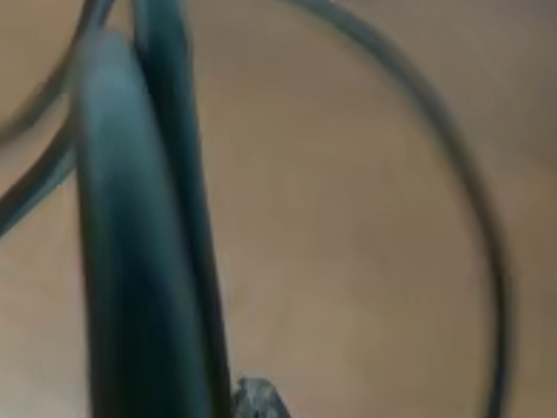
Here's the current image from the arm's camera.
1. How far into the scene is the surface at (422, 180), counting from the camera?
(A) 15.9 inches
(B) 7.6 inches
A
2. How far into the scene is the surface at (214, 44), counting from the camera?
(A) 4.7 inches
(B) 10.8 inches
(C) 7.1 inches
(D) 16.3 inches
D
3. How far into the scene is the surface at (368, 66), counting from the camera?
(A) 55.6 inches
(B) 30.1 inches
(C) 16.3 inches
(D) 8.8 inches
C
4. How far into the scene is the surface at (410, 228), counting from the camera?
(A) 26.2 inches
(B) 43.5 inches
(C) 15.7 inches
C
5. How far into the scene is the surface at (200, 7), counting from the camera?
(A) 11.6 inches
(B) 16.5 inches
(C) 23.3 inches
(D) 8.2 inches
B
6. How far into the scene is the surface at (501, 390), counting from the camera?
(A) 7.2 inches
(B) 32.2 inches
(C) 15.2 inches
C
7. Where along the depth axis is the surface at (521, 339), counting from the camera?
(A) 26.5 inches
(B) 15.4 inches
B
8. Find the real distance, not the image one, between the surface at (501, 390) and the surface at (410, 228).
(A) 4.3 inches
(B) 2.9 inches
B
